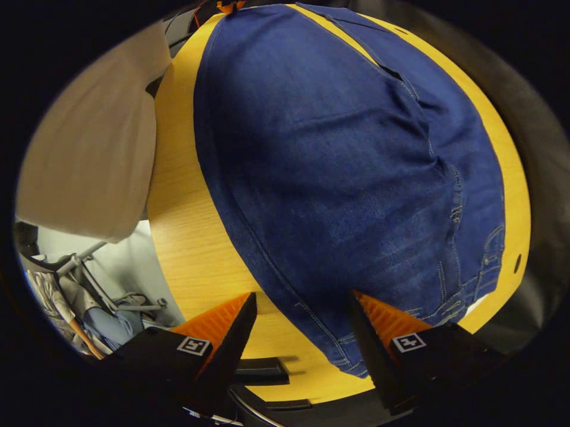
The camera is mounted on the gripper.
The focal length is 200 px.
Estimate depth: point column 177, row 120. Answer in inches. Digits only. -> 5
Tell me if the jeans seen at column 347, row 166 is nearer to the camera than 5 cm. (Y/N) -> N.
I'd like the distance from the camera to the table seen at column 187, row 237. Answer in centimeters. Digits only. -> 13
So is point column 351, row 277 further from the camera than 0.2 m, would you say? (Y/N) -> N.
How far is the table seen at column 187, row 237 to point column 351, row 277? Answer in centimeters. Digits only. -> 12
